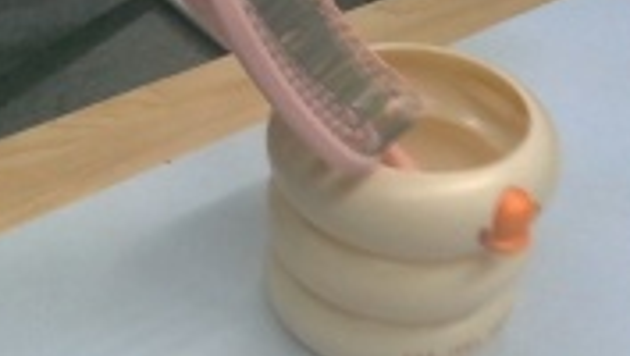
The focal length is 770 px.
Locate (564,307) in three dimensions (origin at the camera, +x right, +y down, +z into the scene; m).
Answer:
(0.106, 0.056, 0.341)

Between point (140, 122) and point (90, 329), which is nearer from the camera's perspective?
point (90, 329)

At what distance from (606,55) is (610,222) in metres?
0.163

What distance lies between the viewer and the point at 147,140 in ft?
1.455

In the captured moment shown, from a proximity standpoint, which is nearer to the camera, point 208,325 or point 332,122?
point 332,122

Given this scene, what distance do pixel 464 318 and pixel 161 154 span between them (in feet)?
0.702

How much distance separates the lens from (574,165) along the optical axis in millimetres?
418

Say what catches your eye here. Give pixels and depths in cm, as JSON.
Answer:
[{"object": "cup", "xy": [414, 233], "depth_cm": 24.9}]

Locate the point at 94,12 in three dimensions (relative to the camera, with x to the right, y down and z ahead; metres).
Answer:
(-0.520, -0.388, 1.787)

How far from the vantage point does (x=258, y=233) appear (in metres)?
0.362

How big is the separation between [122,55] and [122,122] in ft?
4.114

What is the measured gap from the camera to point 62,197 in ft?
1.320

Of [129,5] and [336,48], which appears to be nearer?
[336,48]

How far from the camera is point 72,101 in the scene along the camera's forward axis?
59.51 inches

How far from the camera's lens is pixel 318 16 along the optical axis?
8.50 inches

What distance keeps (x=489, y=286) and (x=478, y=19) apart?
0.339 metres

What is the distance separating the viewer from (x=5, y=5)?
178.4 cm

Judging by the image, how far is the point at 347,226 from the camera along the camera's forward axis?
0.837ft
